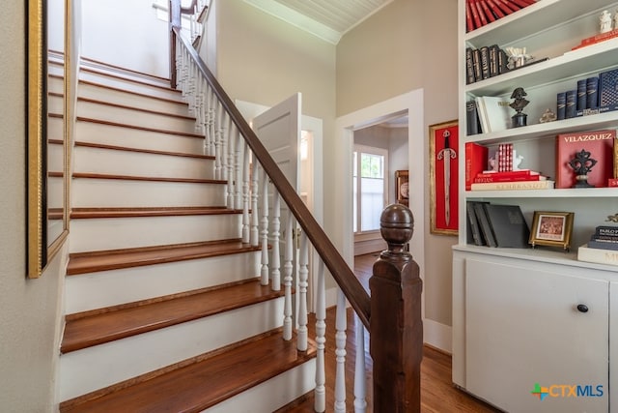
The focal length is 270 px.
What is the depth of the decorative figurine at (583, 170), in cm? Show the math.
Edge pixels: (583, 148), (582, 188)
Physical span: about 20.3 cm
Span in pixels = sqrt((583 - 582)^2 + (188 - 148)^2) = 40 px
Depth = focal length * physical span / span in pixels = 270 * 20.3 / 40 = 137.0 cm
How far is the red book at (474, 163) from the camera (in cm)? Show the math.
Edge pixels: (470, 142), (470, 189)
Physical span: about 31.1 cm
Span in pixels = 189 - 142 = 47 px
Depth = focal length * physical span / span in pixels = 270 * 31.1 / 47 = 178.7 cm
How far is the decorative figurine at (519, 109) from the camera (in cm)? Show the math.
Edge pixels: (521, 87), (516, 127)
Physical span: about 24.4 cm
Span in pixels = sqrt((521 - 516)^2 + (127 - 87)^2) = 40 px
Depth = focal length * physical span / span in pixels = 270 * 24.4 / 40 = 164.7 cm
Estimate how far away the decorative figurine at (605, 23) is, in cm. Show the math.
Edge pixels: (605, 10), (605, 32)
Physical span: about 11.4 cm
Span in pixels = 32 - 10 = 22 px
Depth = focal length * physical span / span in pixels = 270 * 11.4 / 22 = 139.9 cm
